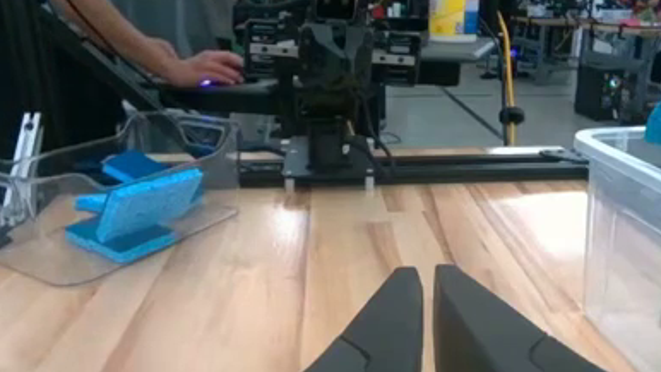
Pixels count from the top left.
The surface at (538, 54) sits 613.5 cm from the camera.
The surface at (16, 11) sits 68.5 cm from the camera.
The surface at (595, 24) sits 491.1 cm from the camera.
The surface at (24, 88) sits 71.8 cm from the camera.
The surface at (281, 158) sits 83.3 cm from the camera.
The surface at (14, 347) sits 43.0 cm from the camera.
